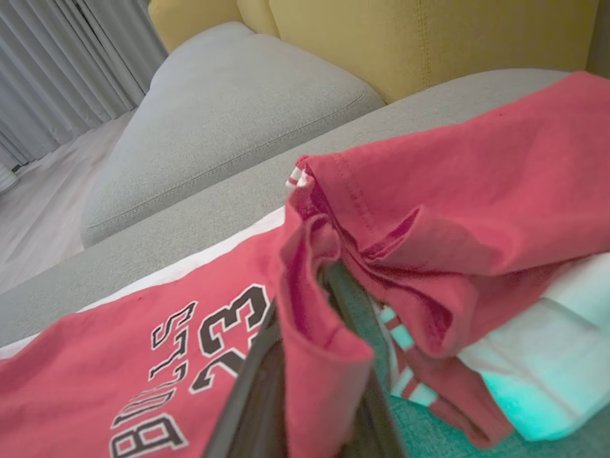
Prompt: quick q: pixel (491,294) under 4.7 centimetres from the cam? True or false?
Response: false

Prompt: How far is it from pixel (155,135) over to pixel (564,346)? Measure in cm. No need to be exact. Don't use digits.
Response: sixty-five centimetres

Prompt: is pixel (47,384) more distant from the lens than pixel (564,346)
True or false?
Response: true

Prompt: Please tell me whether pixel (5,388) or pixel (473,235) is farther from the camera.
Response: pixel (5,388)

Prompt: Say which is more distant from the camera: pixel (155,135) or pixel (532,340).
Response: pixel (155,135)

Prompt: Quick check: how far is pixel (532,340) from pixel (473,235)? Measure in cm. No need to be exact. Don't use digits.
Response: four centimetres

